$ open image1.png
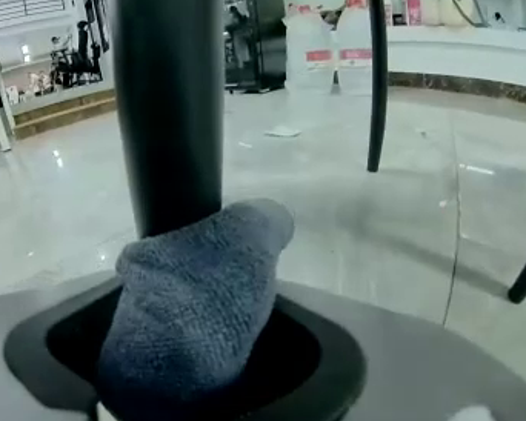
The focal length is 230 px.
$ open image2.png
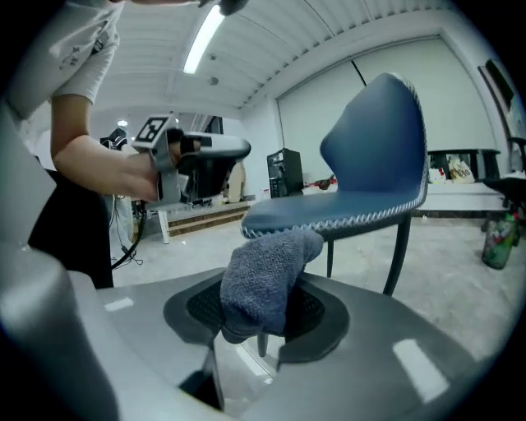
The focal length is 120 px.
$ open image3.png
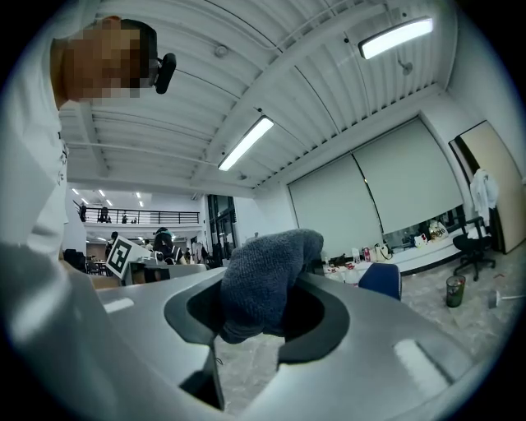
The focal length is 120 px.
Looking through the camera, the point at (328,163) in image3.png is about 2617 millimetres away.
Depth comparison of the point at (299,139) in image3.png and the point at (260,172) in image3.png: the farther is the point at (260,172) in image3.png.
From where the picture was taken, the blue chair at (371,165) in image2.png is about 293 millimetres away.
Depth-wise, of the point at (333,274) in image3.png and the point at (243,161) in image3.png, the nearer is the point at (333,274) in image3.png.
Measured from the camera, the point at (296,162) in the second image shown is 1838 millimetres away.
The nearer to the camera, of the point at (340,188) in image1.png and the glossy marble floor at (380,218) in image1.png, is the glossy marble floor at (380,218) in image1.png.
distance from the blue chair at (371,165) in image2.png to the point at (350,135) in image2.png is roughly 141 millimetres
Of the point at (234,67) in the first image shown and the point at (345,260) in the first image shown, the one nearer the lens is the point at (345,260) in the first image shown.
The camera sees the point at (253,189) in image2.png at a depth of 3254 millimetres.
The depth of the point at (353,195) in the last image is 2260 millimetres.
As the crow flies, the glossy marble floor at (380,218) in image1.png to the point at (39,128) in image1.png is 1949 millimetres.
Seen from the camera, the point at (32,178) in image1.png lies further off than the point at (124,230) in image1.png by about 164 millimetres.
